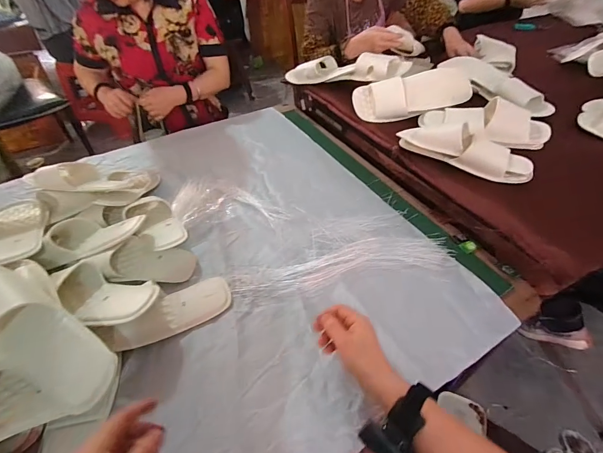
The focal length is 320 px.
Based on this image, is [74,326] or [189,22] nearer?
[74,326]

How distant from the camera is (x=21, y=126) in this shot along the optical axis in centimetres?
206.3

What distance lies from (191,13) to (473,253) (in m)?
1.076

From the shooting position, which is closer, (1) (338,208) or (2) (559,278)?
(2) (559,278)

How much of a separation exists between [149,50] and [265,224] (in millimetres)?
745

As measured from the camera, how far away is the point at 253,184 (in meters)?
0.842

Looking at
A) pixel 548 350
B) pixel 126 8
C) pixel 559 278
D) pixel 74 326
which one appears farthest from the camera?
pixel 548 350

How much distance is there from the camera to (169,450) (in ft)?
1.416

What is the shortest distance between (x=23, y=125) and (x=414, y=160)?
2.471 meters

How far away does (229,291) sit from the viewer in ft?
1.980

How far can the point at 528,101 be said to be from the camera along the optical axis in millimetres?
869

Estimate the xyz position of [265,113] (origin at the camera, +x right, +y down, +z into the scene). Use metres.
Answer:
(-0.124, -0.389, 1.111)

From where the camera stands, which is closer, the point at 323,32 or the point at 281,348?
the point at 281,348

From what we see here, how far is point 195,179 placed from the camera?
0.773 metres

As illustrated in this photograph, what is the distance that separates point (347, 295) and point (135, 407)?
35.8 cm

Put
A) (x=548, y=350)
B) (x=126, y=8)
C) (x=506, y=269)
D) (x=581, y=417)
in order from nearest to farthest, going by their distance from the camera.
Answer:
(x=506, y=269)
(x=126, y=8)
(x=581, y=417)
(x=548, y=350)

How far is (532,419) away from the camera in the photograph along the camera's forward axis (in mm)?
1028

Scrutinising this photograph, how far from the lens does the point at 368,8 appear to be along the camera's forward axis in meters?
1.282

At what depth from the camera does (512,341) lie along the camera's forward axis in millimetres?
1203

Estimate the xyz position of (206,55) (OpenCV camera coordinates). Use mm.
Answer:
(-322, -577, 1097)

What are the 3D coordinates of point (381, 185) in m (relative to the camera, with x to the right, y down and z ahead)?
(0.200, -0.102, 0.815)

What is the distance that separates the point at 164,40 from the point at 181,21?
0.263 ft

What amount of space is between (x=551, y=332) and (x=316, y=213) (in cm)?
103.6
